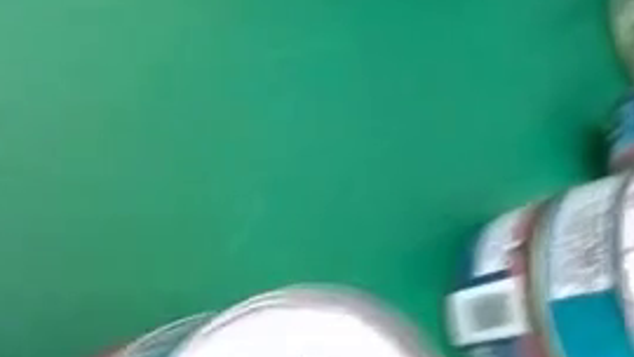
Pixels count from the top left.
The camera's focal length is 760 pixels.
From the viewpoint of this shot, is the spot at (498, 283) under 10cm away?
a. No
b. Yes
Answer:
a
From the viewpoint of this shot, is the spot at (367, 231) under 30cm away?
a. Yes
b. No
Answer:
a
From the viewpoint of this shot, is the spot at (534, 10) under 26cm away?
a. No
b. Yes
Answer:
a
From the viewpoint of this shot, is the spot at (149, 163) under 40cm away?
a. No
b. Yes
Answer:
b
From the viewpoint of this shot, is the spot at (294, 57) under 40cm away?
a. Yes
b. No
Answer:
a
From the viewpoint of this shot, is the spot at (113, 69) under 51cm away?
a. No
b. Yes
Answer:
b
